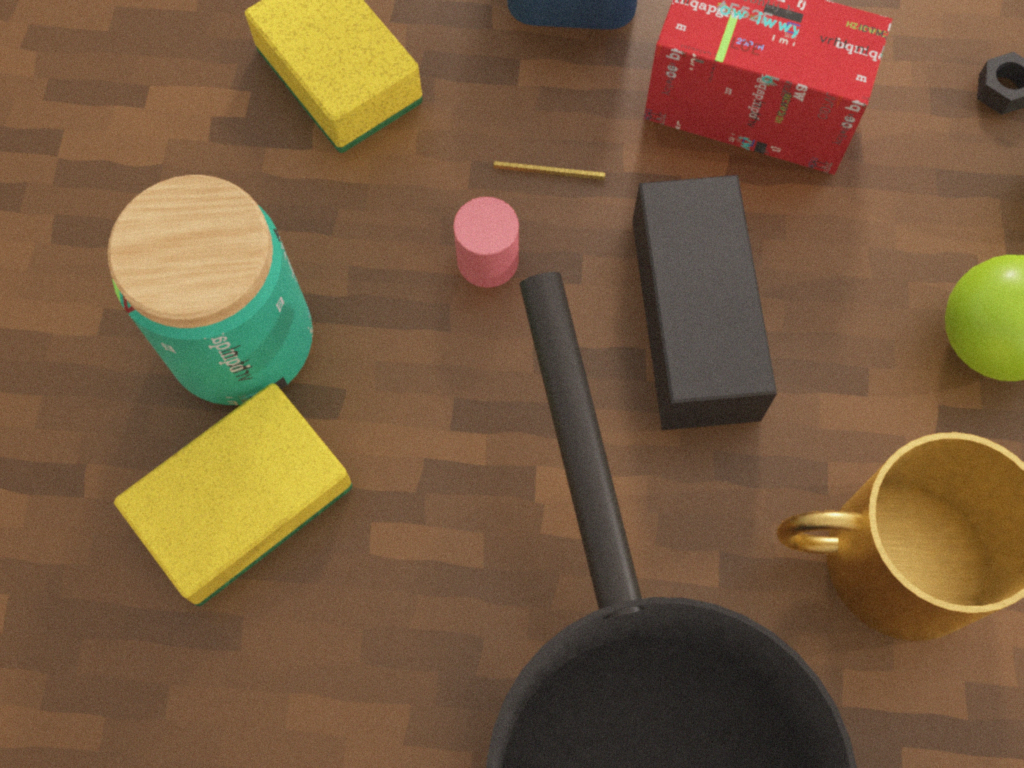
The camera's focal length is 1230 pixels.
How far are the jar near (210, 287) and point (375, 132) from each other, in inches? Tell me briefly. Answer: A string stretched from the jar near (210, 287) to point (375, 132) would measure 8.6 inches.
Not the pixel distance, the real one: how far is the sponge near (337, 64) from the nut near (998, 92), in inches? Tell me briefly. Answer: distance from the sponge near (337, 64) to the nut near (998, 92) is roughly 16.3 inches
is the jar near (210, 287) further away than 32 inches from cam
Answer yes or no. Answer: no
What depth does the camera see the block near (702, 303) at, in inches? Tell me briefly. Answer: The camera sees the block near (702, 303) at a depth of 27.2 inches.
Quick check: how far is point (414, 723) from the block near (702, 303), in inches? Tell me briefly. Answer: Between point (414, 723) and the block near (702, 303), the distance is 11.0 inches.
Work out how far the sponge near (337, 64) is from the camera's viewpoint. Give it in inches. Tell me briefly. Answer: Seen from the camera, the sponge near (337, 64) lies at a depth of 29.8 inches.
